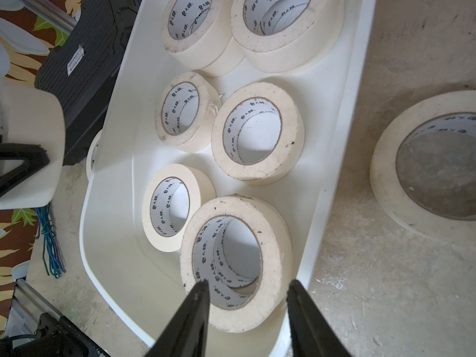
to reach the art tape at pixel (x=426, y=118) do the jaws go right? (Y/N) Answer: Y
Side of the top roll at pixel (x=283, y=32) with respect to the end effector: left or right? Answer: right
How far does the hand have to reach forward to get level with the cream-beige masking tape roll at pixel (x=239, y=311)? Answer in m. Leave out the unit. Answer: 0.047
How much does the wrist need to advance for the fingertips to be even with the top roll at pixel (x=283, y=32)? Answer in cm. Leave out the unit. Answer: 18.1
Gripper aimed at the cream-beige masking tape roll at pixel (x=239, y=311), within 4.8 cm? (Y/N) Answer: N
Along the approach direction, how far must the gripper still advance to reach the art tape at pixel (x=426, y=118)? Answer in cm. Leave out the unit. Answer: 11.2
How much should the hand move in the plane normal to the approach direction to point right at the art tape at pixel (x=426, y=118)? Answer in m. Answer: 0.153 right, then 0.054 up
